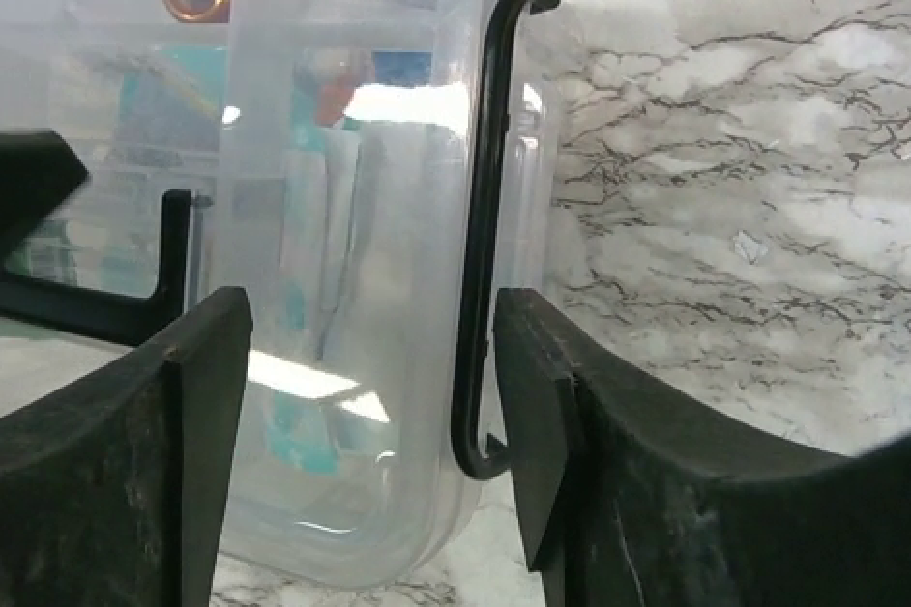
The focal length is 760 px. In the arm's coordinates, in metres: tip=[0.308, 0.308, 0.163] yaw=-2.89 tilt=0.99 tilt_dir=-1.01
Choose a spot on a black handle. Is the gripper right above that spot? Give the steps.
Black handle: pixel (482, 464)
Where the gripper would land: (422, 292)
Offset right in the image ≈ 0.013 m
Offset up in the image ≈ -0.038 m
Image right, in the arm's axes = (cos(yaw), sin(yaw)) = (cos(-2.89), sin(-2.89)) = (-0.969, -0.249)
Image up, in the arm's axes = (-sin(yaw), cos(yaw)) = (0.249, -0.969)
Move = offset right × image right + offset up × image up = 0.013 × (-0.969, -0.249) + (-0.038) × (0.249, -0.969) = (-0.022, 0.034) m
Target = tip + move = (0.308, 0.308) + (-0.022, 0.034) = (0.286, 0.342) m
Distance to move = √((-0.022)² + 0.034²) = 0.040 m
Lined up (within 0.02 m)? 0.040 ≥ 0.02, so no
